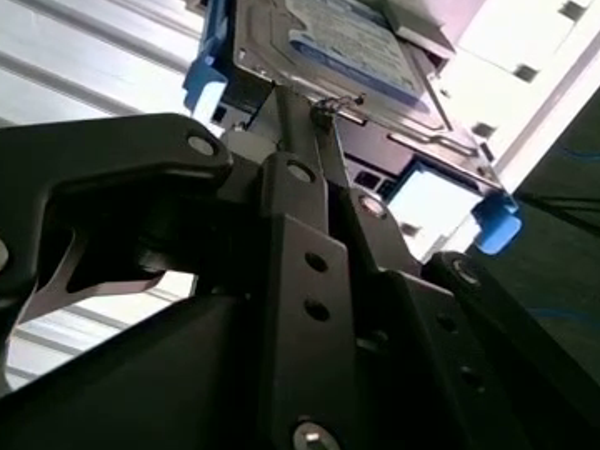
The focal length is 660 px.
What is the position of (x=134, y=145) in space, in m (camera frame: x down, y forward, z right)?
(-0.013, 0.103, -0.027)

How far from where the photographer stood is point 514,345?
0.110 metres

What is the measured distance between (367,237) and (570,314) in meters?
1.598

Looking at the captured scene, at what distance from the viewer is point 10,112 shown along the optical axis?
361 millimetres

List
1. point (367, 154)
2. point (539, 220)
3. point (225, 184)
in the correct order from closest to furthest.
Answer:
point (225, 184)
point (367, 154)
point (539, 220)

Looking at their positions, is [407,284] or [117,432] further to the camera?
[407,284]

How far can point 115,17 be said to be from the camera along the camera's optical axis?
0.334 metres

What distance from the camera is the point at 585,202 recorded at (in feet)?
4.586

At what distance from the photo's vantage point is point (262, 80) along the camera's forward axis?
196 millimetres

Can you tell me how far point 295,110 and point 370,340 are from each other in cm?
6.9

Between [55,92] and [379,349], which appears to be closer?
[379,349]

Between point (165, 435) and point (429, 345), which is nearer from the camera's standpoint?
point (165, 435)

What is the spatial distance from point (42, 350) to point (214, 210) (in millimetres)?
405

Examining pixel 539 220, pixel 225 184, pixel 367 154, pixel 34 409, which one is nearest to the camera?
pixel 34 409

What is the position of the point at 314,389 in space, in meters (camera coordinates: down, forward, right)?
(0.018, 0.073, 0.001)

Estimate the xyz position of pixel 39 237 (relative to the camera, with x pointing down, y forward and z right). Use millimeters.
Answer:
(2, 78, -32)

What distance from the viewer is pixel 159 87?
0.359m

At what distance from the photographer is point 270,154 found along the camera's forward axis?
12.5 cm

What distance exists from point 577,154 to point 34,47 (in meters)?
1.231

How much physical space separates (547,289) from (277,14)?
4.674 ft

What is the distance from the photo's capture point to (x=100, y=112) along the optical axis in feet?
1.198

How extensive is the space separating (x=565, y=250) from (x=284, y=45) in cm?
137.7

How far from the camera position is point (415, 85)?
0.859 ft
